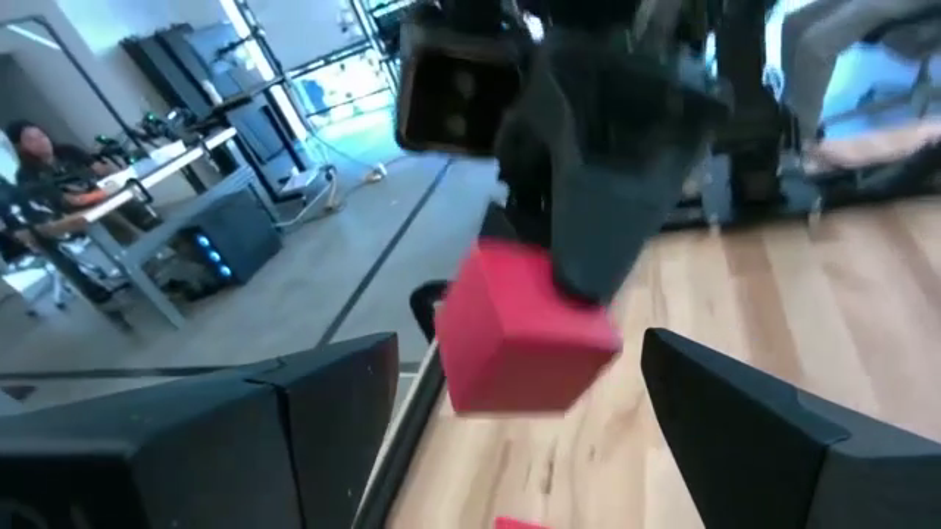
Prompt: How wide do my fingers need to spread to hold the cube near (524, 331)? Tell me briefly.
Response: Just about 0.040 m.

